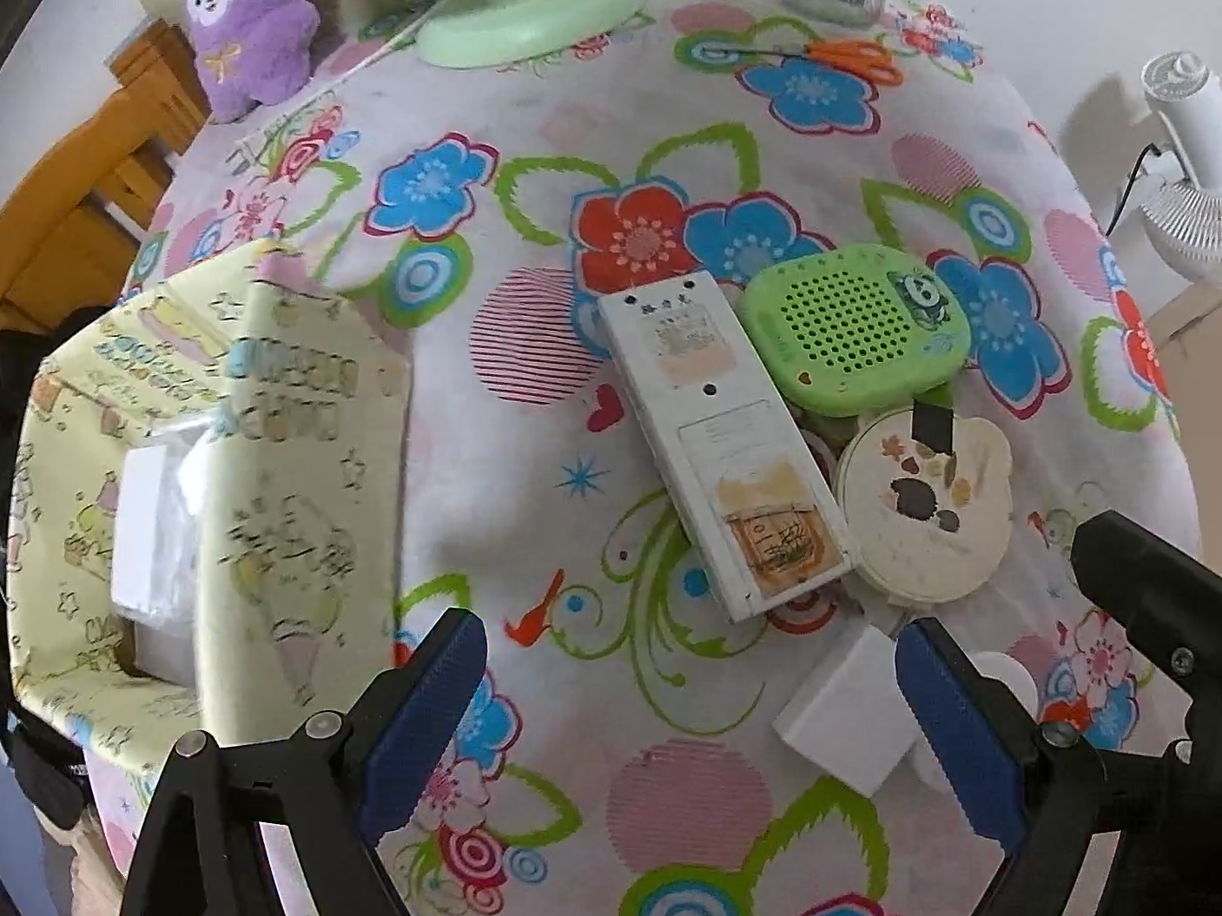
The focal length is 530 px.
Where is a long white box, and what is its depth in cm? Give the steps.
Location: (726, 442)
Edges: (658, 468), (787, 406)
Span in the image = sqrt((787 - 658)^2 + (468 - 406)^2) = 143 px
True span: about 4.6 cm
Distance = focal length * true span / span in the image = 530 * 4.6 / 143 = 17.0 cm
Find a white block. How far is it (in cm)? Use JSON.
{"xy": [843, 715], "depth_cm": 14.7}
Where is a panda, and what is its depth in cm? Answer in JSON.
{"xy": [927, 299], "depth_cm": 19.8}
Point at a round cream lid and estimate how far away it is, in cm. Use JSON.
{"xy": [926, 512], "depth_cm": 17.9}
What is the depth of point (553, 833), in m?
0.16
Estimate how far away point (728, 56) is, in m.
0.26
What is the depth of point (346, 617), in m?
0.14
